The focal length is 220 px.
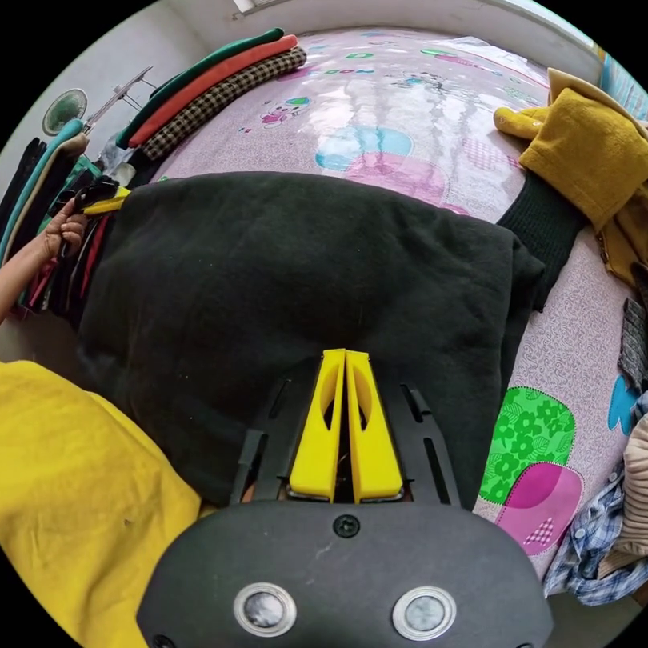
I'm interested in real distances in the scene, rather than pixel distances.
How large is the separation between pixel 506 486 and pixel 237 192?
1.445ft

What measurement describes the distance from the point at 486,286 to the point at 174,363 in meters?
0.286

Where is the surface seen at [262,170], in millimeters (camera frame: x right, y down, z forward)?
(-104, -258, 320)

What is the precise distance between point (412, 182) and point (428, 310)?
0.200 metres

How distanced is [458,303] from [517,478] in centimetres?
20.0

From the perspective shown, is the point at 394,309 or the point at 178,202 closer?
the point at 394,309

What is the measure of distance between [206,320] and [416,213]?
0.210m

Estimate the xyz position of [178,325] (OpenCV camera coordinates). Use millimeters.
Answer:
(-137, -2, 186)

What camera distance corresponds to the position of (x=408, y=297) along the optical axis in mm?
166

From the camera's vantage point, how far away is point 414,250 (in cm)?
17.5

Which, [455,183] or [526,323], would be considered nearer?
[526,323]

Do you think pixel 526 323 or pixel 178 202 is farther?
pixel 178 202

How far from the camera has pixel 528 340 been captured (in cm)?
17.4

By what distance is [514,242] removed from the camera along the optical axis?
16.4cm

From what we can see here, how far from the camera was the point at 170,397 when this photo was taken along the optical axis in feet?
0.572

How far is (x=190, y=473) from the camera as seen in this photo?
15.3 centimetres

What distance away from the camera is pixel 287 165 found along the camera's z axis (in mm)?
309

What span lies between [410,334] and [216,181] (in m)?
0.298

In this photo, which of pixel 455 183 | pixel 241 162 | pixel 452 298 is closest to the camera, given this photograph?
pixel 452 298

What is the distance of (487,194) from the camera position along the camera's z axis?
8.69 inches

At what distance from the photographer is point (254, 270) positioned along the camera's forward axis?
0.180m

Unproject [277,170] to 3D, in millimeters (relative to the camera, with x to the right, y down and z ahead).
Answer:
(-77, -246, 311)

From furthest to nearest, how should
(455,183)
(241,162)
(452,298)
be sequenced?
(241,162)
(455,183)
(452,298)
